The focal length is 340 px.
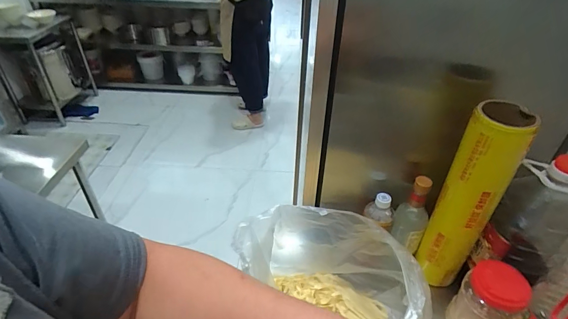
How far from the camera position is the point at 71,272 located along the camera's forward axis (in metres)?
0.262

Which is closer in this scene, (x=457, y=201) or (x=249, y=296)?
(x=249, y=296)

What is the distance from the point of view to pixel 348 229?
54.9cm

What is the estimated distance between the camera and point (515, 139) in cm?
50.8

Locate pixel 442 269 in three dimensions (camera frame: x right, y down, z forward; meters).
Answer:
(0.331, 0.231, 0.715)

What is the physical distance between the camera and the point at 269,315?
296mm

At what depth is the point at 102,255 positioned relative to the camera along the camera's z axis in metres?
0.290

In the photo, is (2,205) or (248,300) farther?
(248,300)

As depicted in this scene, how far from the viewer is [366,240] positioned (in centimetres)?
56.7

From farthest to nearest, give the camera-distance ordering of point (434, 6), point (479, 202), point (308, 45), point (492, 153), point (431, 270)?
point (434, 6) → point (308, 45) → point (431, 270) → point (479, 202) → point (492, 153)

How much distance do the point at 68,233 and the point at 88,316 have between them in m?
0.067

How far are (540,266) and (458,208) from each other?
0.179 metres

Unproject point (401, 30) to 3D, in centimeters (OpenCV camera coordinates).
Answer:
(36.8, -40.4, 107.3)

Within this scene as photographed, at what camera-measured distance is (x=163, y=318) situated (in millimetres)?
310

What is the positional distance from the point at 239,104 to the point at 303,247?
2392 millimetres

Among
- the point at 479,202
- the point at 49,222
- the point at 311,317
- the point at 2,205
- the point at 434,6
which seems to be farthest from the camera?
the point at 434,6

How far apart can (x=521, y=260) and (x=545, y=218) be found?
8.7 centimetres

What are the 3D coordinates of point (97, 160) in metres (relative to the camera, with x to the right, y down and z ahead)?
(-1.407, 0.010, 2.577)

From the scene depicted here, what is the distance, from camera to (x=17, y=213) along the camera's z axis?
0.237 m

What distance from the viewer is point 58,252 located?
10.08 inches

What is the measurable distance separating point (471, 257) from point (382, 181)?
0.760 ft

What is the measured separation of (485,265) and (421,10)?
2.609 feet

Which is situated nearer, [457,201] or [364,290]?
[457,201]
